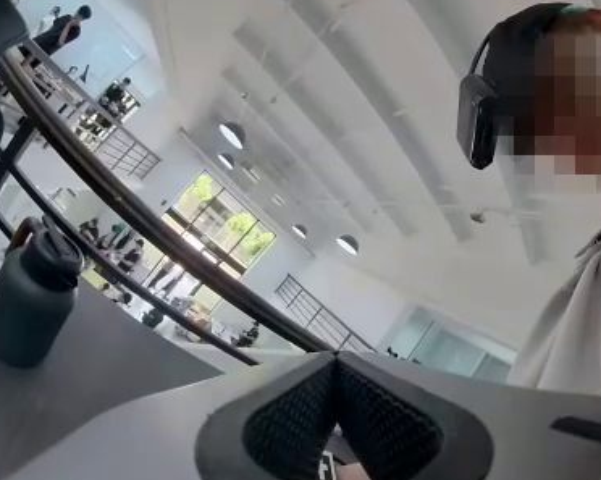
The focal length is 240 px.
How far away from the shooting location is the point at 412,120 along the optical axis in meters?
2.86

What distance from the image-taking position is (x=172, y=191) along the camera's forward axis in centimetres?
622.5

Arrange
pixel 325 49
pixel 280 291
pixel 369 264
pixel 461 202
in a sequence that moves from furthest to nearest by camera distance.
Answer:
pixel 280 291 → pixel 369 264 → pixel 461 202 → pixel 325 49

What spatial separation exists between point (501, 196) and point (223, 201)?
261.99 inches

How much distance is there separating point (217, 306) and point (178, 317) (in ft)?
22.36

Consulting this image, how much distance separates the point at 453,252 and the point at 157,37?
19.528 ft

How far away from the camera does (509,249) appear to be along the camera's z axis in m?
3.07

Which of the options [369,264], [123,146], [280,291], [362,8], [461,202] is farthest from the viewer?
[280,291]

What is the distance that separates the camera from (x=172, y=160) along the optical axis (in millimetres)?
6046

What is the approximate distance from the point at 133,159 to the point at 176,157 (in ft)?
4.46

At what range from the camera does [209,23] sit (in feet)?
9.15

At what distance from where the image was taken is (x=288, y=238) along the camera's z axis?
25.556 feet

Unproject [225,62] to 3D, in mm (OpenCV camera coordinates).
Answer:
(-1561, -3436, 4117)

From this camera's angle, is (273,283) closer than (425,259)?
No

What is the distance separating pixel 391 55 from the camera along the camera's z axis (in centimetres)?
226.6

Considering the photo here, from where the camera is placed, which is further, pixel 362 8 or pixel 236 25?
pixel 236 25

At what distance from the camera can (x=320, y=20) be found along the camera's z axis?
8.074ft

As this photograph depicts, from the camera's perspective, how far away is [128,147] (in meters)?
4.44

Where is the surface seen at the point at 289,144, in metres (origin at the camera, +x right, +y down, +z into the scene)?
(-0.262, -2.089, 5.171)

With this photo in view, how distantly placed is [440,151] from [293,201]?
15.164 feet

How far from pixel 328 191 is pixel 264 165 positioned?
1.98 m

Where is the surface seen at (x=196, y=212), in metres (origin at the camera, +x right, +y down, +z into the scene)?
(-2.972, -0.765, 6.802)

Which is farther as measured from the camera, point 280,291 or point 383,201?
point 280,291
